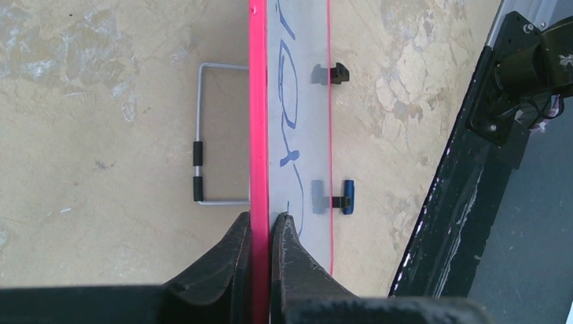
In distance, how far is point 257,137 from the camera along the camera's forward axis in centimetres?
11.7

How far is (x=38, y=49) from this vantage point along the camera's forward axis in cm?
31.9

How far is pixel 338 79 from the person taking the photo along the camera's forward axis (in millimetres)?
399

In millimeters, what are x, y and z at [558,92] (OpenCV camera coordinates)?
(330, -84, 409)

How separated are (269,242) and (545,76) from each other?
46.2 centimetres

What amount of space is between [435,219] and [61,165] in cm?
44.0

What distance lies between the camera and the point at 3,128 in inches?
12.09

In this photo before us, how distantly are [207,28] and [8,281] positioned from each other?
0.314 m

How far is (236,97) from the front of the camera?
376 millimetres

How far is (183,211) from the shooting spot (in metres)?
0.353

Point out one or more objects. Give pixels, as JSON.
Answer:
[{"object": "wire stand", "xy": [198, 153]}]

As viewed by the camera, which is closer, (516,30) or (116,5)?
(116,5)

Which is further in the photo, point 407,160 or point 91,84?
point 407,160

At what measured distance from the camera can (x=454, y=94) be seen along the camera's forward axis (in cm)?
47.3

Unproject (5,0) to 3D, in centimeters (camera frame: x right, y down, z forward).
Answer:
(-26.4, -15.1, 31.3)

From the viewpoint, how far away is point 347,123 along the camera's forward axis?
1.373 ft

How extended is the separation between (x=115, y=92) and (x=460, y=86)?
0.444m

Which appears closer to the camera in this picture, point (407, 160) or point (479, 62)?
point (407, 160)
